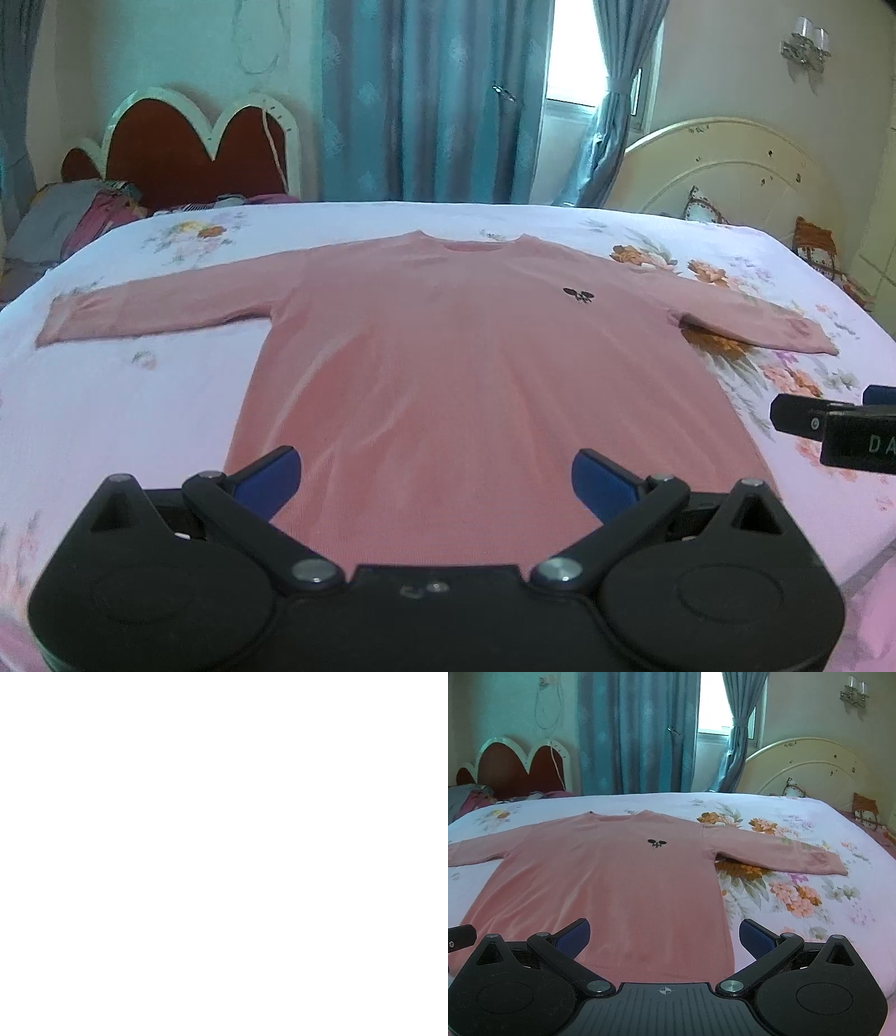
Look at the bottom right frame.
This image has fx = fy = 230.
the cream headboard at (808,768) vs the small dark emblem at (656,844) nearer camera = small dark emblem
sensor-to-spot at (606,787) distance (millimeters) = 1594
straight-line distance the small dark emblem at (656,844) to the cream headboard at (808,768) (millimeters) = 1676
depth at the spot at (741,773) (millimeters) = 1544
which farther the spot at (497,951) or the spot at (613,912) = spot at (613,912)
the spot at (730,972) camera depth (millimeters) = 260
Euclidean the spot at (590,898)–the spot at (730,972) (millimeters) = 253
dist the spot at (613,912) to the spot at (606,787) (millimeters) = 1440
